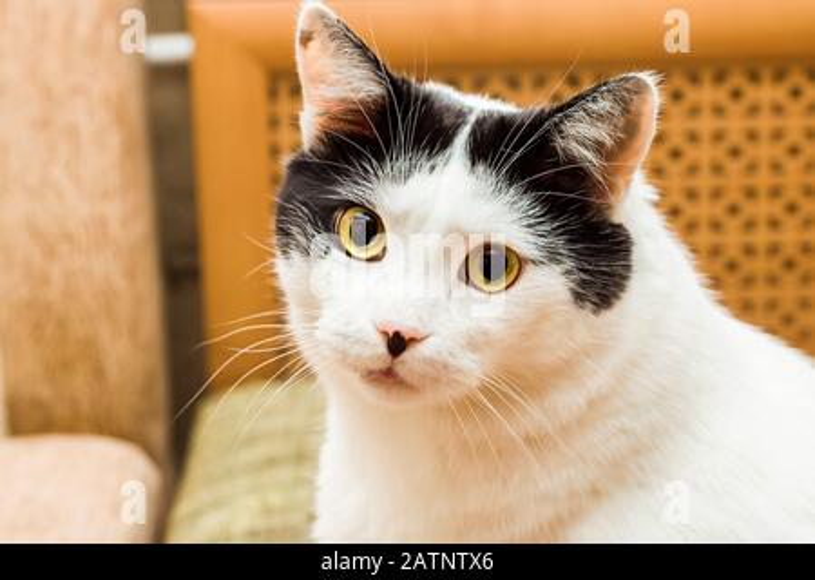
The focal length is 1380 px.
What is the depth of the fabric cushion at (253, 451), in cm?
62.7
